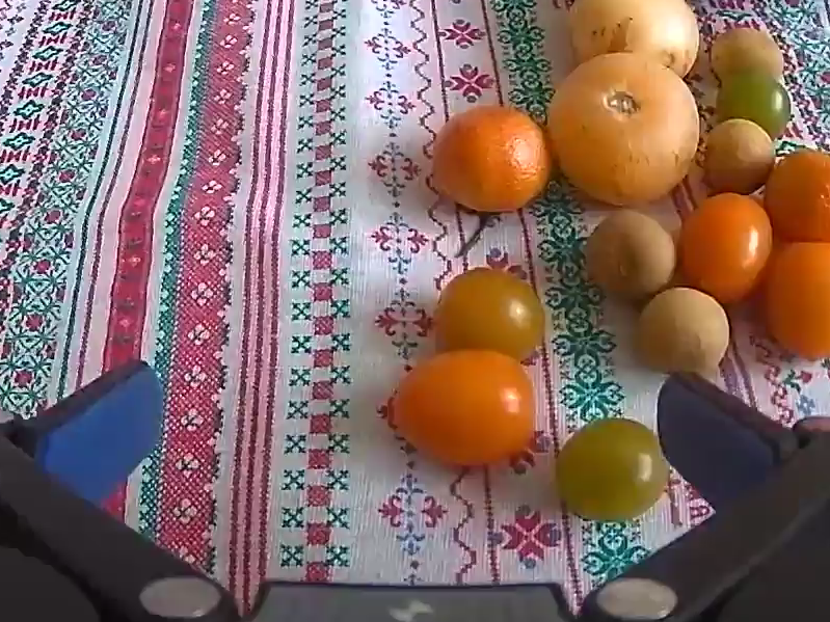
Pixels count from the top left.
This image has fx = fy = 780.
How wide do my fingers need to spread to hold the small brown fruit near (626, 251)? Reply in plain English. The true width of the small brown fruit near (626, 251) is 2.8 cm.
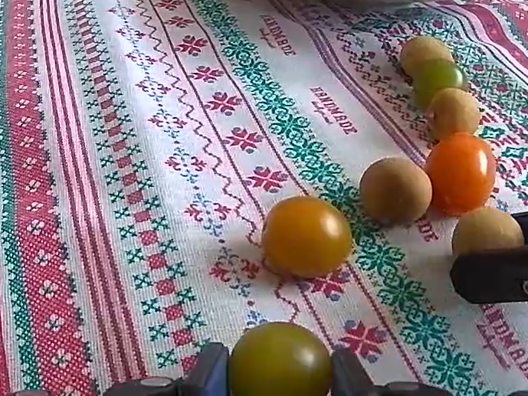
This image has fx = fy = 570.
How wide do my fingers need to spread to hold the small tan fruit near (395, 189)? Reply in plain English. The true width of the small tan fruit near (395, 189) is 2.8 cm.
